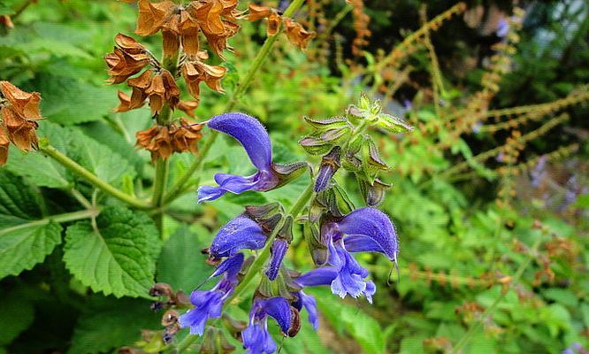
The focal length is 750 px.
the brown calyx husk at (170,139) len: 2.6 centimeters
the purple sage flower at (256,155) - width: 2.9 centimeters
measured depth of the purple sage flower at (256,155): 26.7 centimeters
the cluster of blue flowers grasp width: 7.9 centimeters
